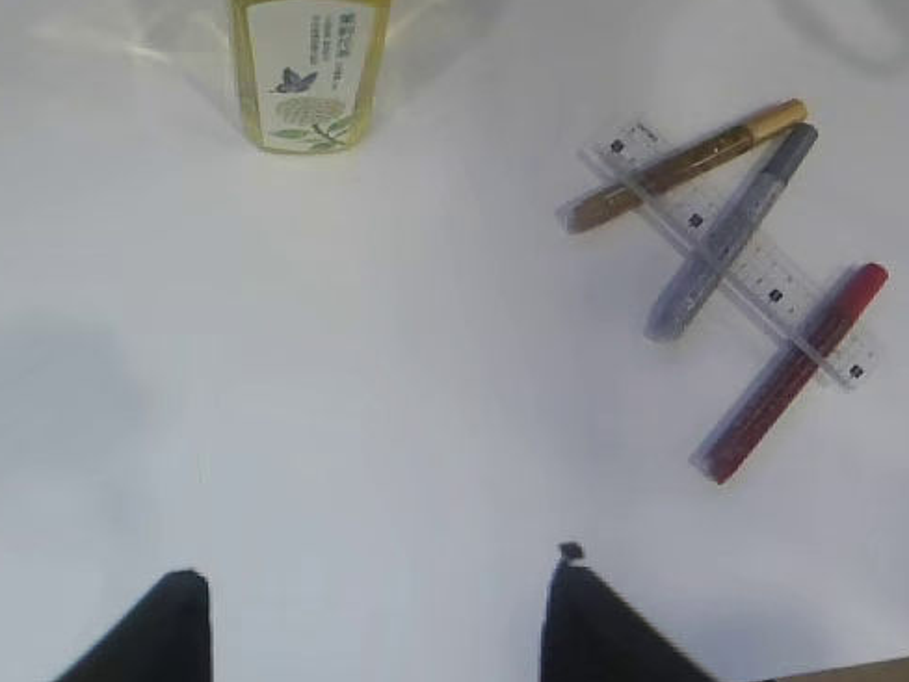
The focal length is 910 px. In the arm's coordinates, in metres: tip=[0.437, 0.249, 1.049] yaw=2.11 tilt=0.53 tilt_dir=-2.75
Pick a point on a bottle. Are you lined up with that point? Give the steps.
Bottle: at (309, 56)
Where the gripper would land: (309, 566)
Offset right in the picture ~ -0.007 m
Offset up in the picture ~ 0.188 m
Picture right, in the arm's axes = (cos(yaw), sin(yaw)) = (cos(2.11), sin(2.11)) = (-0.513, 0.858)
Picture up, in the arm's axes = (-sin(yaw), cos(yaw)) = (-0.858, -0.513)
Move = offset right * picture right + offset up * picture up = -0.007 * (-0.513, 0.858) + 0.188 * (-0.858, -0.513) = (-0.158, -0.102) m
Goal = tip + move = (0.437, 0.249) + (-0.158, -0.102) = (0.279, 0.147) m
Length of the move = sqrt((-0.158)**2 + (-0.102)**2) = 0.188 m
Lined up (within 0.02 m)? 0.188 >= 0.02, so no
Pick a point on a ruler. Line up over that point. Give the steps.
Ruler: at (737, 255)
Where the gripper would land: (309, 566)
Offset right in the picture ~ 0.199 m
Offset up in the picture ~ 0.148 m
Picture right, in the arm's axes = (cos(yaw), sin(yaw)) = (cos(2.11), sin(2.11)) = (-0.513, 0.858)
Picture up, in the arm's axes = (-sin(yaw), cos(yaw)) = (-0.858, -0.513)
Move = offset right * picture right + offset up * picture up = 0.199 * (-0.513, 0.858) + 0.148 * (-0.858, -0.513) = (-0.229, 0.095) m
Goal = tip + move = (0.437, 0.249) + (-0.229, 0.095) = (0.208, 0.344) m
Length of the move = sqrt((-0.229)**2 + 0.095**2) = 0.248 m
Lined up before moving (within 0.02 m)? 0.248 >= 0.02, so no
